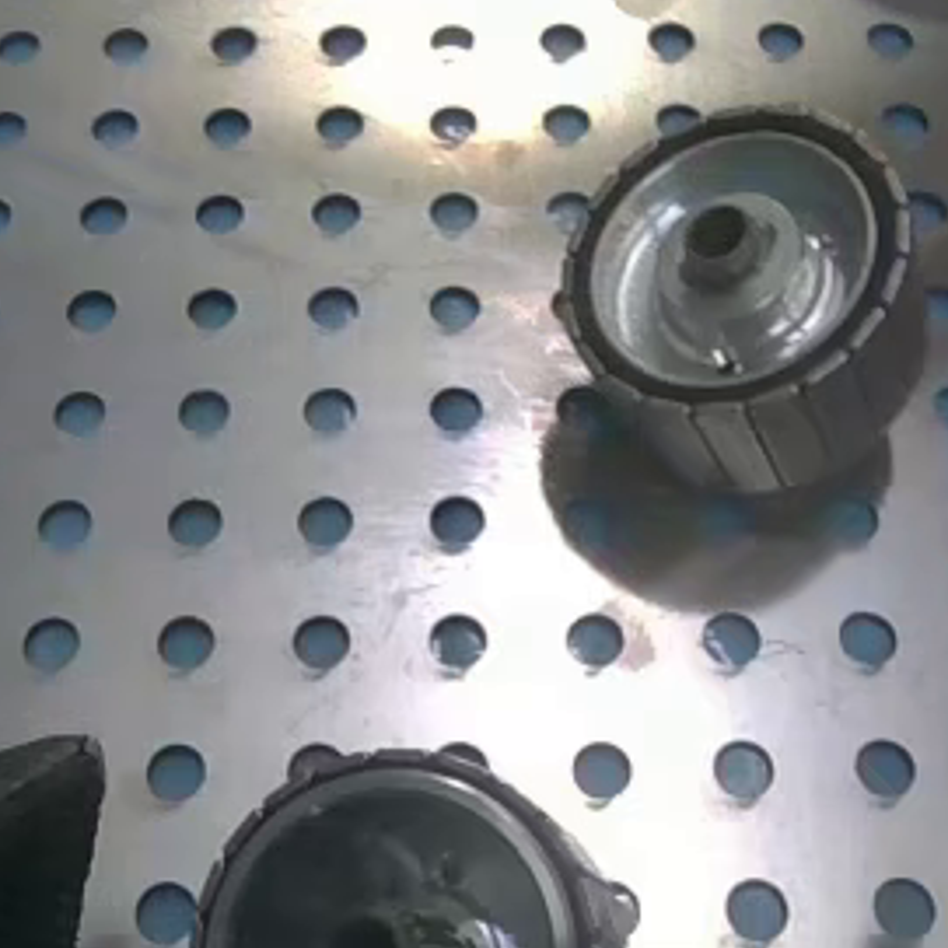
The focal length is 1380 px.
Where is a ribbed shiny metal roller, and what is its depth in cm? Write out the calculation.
Location: (736, 295)
Opposite edges: (675, 139), (839, 467)
Size in the image = sqrt((839 - 675)**2 + (467 - 139)**2) = 367 px
True size ~ 3.9 cm
Distance from the camera = focal length * true size / size in the image = 1380 * 3.9 / 367 = 14.7 cm
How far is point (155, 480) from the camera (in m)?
0.16
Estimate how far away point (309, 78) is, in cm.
18.4
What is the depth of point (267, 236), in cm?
17.3
